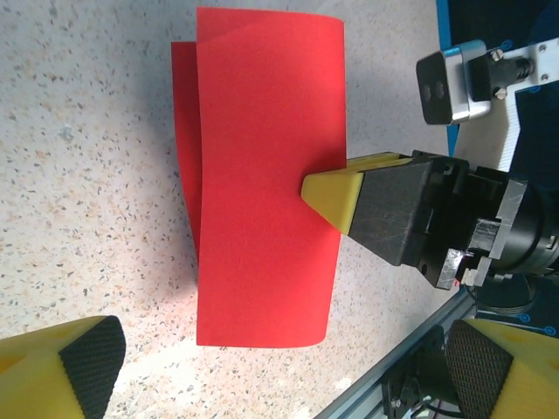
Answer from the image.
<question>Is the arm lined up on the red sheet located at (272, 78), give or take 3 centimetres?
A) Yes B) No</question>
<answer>B</answer>
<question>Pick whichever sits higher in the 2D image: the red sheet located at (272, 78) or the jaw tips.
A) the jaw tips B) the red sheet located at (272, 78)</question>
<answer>B</answer>
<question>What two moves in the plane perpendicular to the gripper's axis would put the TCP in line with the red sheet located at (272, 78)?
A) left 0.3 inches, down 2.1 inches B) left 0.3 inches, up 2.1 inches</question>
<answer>B</answer>
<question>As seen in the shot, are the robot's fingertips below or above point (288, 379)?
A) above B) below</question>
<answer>A</answer>
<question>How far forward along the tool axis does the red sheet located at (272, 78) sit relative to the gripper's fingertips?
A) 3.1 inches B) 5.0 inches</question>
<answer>B</answer>
